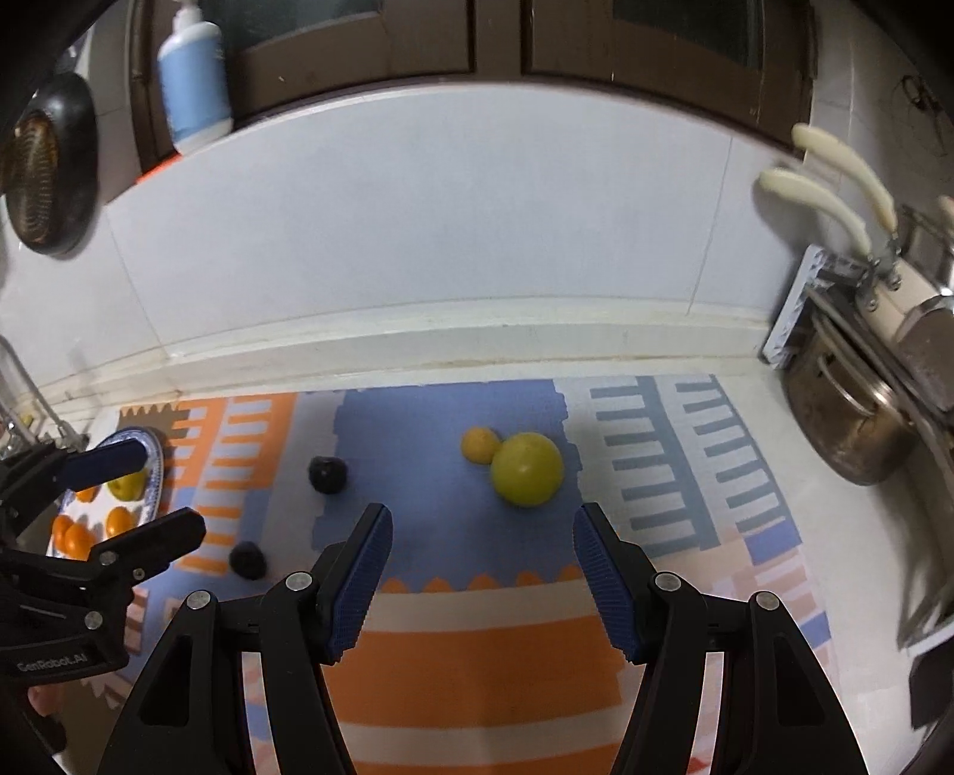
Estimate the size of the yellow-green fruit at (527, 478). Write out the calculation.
Physical size ~ 4.8 cm
Edge pixels: (527, 433), (527, 507)
Size in pixels = 507 - 433 = 74 px
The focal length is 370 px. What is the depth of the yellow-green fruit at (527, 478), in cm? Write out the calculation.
Depth = focal length * physical size / size in pixels = 370 * 4.8 / 74 = 24.0 cm
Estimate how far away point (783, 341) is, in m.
0.316
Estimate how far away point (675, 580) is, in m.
0.072
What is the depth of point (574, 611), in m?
0.196
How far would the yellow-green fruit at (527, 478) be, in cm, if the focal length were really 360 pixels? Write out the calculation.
Depth = focal length * physical size / size in pixels = 360 * 4.8 / 74 = 23.4 cm
